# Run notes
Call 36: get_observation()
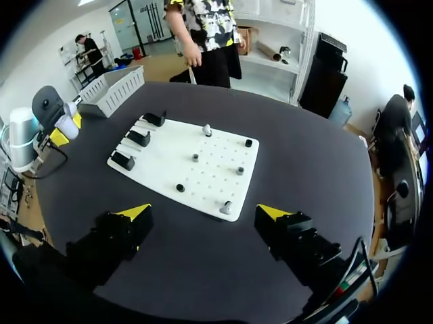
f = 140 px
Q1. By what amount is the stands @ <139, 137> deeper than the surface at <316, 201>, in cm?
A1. About 8.0 cm

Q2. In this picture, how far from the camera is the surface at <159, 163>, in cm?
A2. About 26.0 cm

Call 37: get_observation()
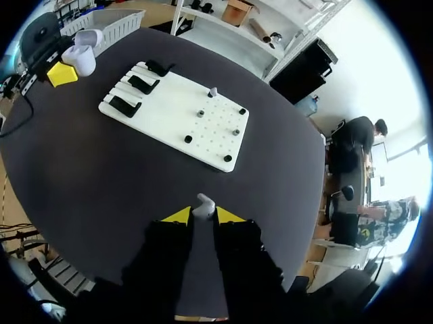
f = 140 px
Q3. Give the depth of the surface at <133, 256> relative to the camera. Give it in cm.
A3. About 17.8 cm

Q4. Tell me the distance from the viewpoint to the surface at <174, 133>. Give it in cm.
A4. About 24.9 cm

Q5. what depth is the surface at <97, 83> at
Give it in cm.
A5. About 22.3 cm

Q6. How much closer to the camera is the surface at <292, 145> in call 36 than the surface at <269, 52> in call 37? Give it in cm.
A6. 67.7 cm

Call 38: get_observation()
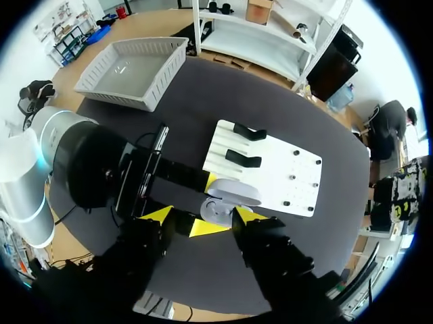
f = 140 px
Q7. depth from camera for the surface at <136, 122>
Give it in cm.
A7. About 31.5 cm

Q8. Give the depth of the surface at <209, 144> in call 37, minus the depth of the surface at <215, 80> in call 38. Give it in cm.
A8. -7.9 cm

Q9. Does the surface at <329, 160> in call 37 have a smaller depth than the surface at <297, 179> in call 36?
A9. No

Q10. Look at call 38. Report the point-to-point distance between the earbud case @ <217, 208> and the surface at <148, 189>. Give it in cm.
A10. About 7.6 cm

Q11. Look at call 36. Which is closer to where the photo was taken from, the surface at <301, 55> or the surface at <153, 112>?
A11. The surface at <153, 112>

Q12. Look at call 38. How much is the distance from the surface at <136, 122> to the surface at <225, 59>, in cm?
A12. About 137.3 cm

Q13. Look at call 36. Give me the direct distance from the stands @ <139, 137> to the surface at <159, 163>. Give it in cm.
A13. About 7.8 cm

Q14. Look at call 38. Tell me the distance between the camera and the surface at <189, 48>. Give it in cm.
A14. About 121.8 cm

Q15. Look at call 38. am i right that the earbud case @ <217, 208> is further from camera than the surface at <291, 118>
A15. No

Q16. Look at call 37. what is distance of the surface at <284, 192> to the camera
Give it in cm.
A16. About 30.5 cm

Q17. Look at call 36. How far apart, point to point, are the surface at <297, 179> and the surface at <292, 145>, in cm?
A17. About 7.9 cm

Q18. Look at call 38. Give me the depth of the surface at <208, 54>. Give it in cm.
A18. About 126.1 cm

